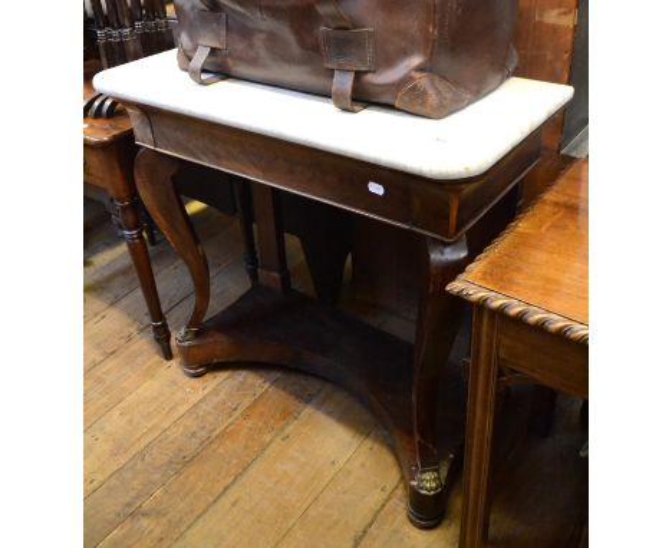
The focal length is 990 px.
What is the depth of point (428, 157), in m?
1.81
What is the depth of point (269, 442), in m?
2.68
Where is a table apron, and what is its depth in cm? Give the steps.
Pixel: (338, 174)
Endpoints: (137, 134), (496, 202)
Apparent span = sqrt((496 - 137)^2 + (202 - 134)^2) = 365 px
True span ≈ 74.3 cm
Depth = focal length * true span / apparent span = 990 * 74.3 / 365 = 201.5 cm
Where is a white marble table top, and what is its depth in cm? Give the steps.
Pixel: (348, 128)
Endpoints: (94, 85), (524, 137)
Apparent span = sqrt((524 - 94)^2 + (137 - 85)^2) = 433 px
True span ≈ 86.0 cm
Depth = focal length * true span / apparent span = 990 * 86.0 / 433 = 196.6 cm
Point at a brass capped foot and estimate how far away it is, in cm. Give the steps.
Pixel: (427, 499)
Endpoints: (424, 528), (428, 469)
Apparent span = sqrt((428 - 424)^2 + (528 - 469)^2) = 59 px
True span ≈ 14.1 cm
Depth = focal length * true span / apparent span = 990 * 14.1 / 59 = 236.6 cm
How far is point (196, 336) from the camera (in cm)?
288.2
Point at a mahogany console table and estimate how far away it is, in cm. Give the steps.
Pixel: (352, 181)
Endpoints: (167, 52), (460, 448)
Apparent span = sqrt((460 - 167)^2 + (448 - 52)^2) = 493 px
True span ≈ 105.3 cm
Depth = focal length * true span / apparent span = 990 * 105.3 / 493 = 211.5 cm
